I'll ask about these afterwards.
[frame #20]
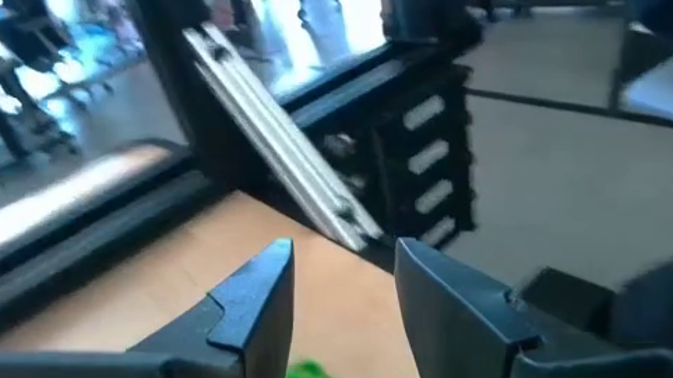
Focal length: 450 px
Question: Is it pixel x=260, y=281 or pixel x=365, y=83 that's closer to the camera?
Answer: Pixel x=260, y=281 is nearer the lens.

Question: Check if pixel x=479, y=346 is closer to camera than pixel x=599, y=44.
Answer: Yes.

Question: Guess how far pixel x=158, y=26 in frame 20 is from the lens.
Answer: Roughly 236 mm.

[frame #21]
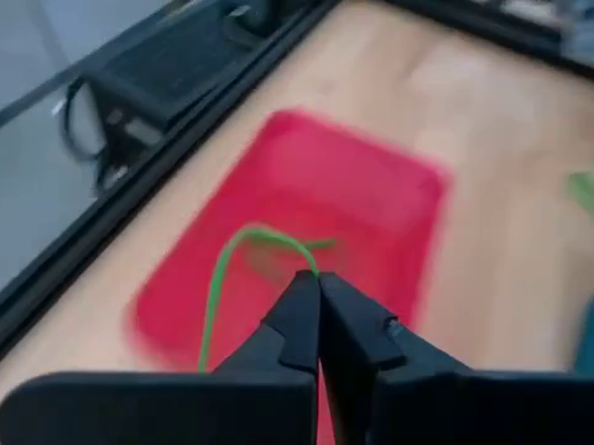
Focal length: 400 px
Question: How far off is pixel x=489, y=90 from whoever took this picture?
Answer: Estimated at 461 mm.

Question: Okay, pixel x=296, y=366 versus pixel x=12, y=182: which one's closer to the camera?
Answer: Pixel x=296, y=366 is closer.

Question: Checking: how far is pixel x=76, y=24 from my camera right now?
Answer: 1869 mm or so.

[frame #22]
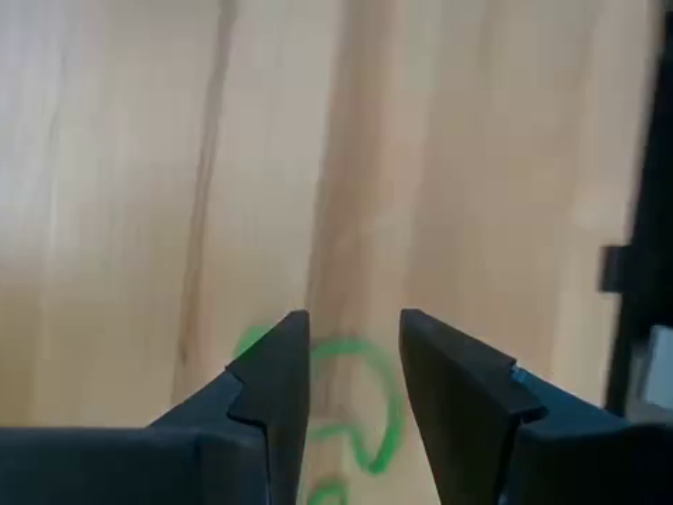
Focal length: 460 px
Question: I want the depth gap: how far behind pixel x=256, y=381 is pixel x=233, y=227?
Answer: I'd say 97 mm.

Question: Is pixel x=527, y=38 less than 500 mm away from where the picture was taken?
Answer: Yes.

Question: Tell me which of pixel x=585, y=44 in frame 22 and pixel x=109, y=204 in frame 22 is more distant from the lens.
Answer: Pixel x=585, y=44 in frame 22 sits farther back.

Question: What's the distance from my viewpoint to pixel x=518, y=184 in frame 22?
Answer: It's about 223 mm away.

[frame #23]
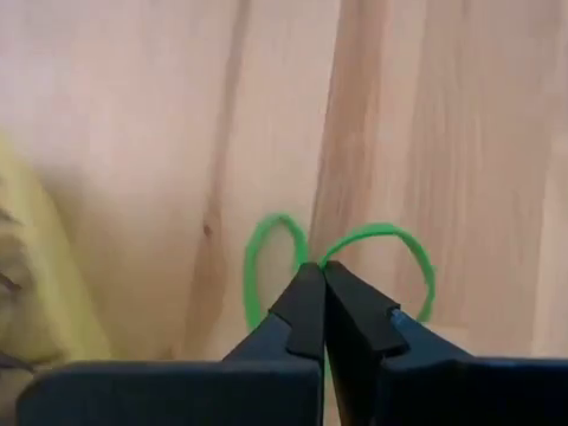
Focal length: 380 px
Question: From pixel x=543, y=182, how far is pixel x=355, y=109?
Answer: Somewhere around 126 mm.

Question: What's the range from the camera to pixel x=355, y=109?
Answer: Roughly 178 mm from the viewpoint.

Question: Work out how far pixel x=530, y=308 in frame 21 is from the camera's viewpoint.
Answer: 296 mm from the camera.

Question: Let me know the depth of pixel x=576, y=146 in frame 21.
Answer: I'd estimate 424 mm.

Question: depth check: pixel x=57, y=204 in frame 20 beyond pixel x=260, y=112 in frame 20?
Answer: Yes.

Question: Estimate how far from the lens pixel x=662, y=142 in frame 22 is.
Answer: 264 mm, roughly.

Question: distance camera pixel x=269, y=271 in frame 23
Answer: 161 mm, roughly.

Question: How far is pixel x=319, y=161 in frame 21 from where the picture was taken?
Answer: Around 296 mm.

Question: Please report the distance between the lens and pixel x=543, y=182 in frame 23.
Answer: The depth is 218 mm.

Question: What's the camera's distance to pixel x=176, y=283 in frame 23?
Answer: Roughly 149 mm from the viewpoint.

